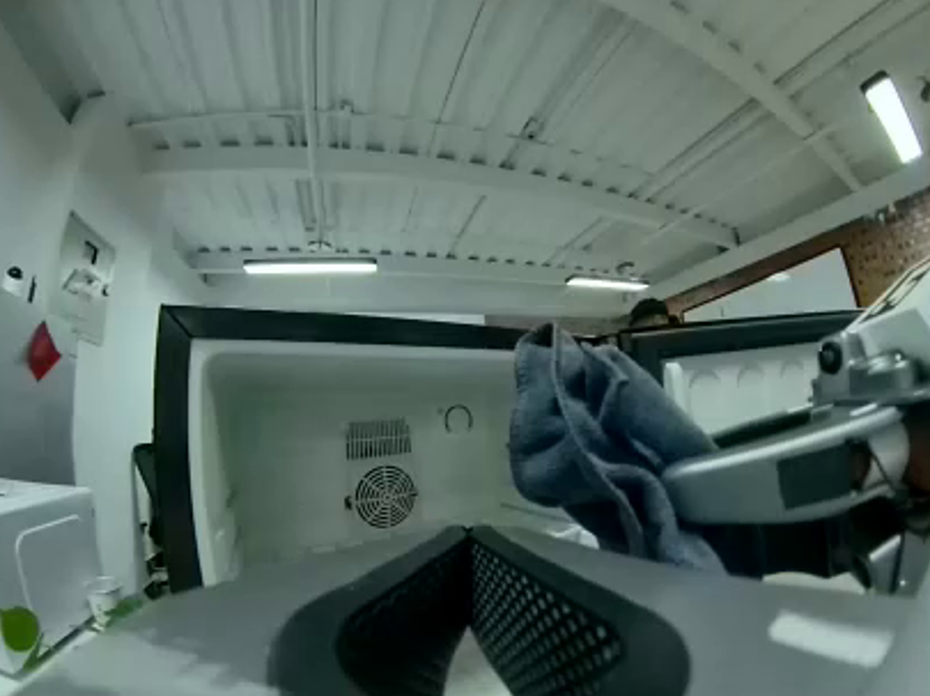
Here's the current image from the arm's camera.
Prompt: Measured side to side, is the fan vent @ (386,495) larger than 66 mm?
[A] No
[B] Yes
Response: [B]

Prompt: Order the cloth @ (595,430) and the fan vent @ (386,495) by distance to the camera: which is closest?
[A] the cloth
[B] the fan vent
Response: [A]

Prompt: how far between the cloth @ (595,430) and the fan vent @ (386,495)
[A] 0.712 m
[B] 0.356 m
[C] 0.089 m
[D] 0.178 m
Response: [B]

